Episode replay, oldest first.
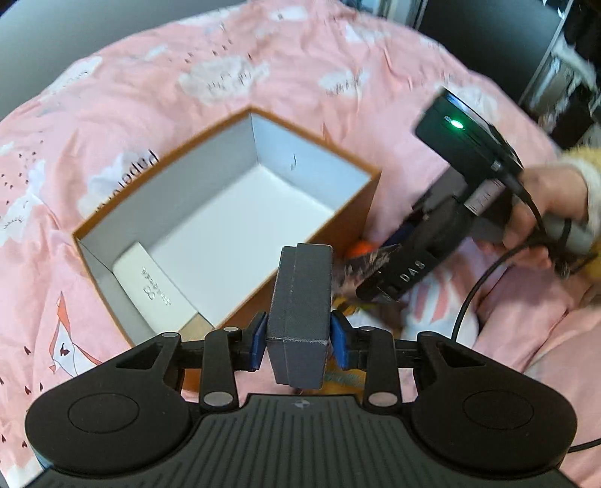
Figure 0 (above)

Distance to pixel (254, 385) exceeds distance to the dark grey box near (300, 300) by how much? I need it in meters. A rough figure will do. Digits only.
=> 0.13
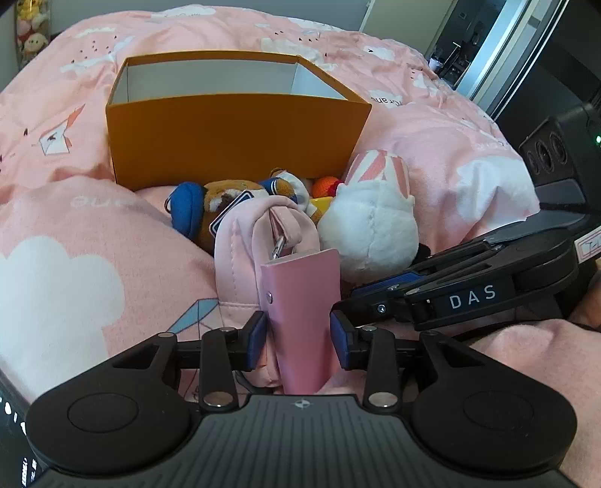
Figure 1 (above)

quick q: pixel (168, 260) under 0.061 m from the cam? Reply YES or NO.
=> NO
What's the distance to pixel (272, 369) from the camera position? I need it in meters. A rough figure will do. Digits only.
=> 0.14
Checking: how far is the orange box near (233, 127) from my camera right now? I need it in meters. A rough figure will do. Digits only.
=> 0.26
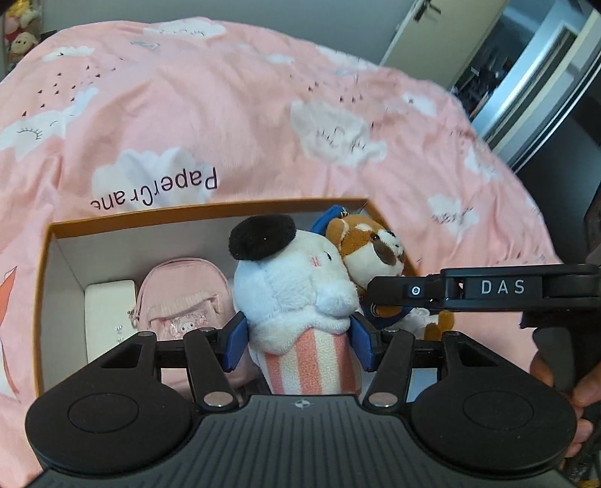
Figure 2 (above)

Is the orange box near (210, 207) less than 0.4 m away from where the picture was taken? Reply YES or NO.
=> YES
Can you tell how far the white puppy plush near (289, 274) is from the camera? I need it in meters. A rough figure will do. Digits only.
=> 0.13
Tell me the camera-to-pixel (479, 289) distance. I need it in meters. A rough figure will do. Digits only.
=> 0.12
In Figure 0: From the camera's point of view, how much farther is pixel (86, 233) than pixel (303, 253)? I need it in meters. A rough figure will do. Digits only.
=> 0.11
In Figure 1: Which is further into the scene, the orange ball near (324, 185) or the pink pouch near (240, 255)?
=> orange ball
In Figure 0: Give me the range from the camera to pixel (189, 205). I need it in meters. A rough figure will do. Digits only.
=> 0.39
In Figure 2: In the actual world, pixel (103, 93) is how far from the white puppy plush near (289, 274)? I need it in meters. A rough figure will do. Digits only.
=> 0.38
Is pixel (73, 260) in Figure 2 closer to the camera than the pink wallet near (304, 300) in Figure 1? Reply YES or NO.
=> NO
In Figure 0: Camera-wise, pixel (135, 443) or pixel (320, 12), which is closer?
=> pixel (135, 443)
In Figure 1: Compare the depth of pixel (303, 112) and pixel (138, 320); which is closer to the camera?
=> pixel (138, 320)
